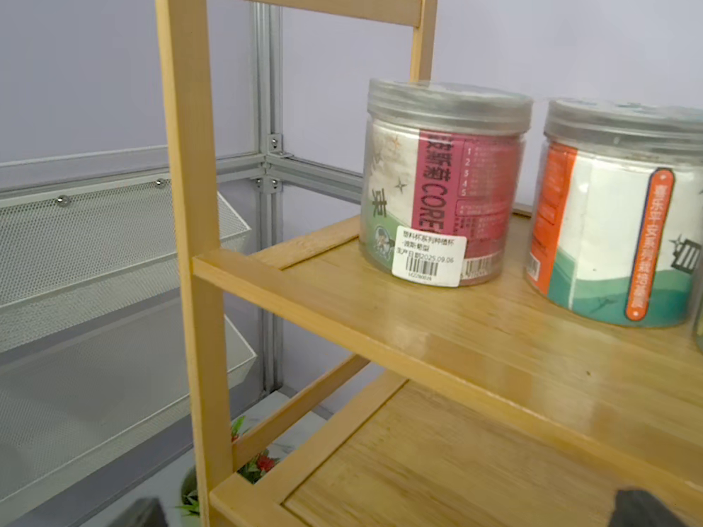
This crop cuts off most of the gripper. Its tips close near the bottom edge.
Q: What's the offset between my fingertips and the jar located at 445,131, per axis of my own frame?
A: right: 24 mm, up: 36 mm and forward: 147 mm
